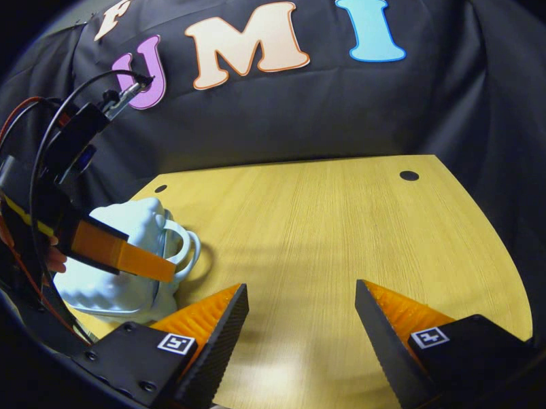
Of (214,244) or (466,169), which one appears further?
(466,169)

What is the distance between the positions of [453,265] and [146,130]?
41.92 inches

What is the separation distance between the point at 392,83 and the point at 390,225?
0.47 meters

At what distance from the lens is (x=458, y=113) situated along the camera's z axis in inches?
18.05

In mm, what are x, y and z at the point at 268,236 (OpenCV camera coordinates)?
(-9, 77, 466)

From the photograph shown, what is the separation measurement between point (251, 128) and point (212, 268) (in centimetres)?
50.2

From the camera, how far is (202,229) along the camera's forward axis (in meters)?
0.53

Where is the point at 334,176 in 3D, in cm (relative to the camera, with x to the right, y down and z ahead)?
(17.7, -9.2, 60.7)

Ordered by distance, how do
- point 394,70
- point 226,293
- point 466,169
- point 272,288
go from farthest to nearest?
point 466,169 > point 394,70 > point 272,288 > point 226,293

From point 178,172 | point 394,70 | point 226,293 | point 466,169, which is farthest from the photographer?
point 178,172

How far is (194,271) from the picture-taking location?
16.55 inches

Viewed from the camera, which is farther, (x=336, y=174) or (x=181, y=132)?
(x=181, y=132)

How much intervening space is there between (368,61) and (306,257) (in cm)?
61.1

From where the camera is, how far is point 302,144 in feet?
2.23

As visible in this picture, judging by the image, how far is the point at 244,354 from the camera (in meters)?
0.25

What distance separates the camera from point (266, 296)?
339 mm

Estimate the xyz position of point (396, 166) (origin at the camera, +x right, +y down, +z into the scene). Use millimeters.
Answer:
(368, -128, 576)

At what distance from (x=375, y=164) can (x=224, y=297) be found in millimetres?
630

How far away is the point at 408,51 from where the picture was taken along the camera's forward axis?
1.277 ft

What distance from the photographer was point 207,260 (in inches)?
17.35

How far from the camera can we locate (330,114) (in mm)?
590

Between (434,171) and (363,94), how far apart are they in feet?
1.10
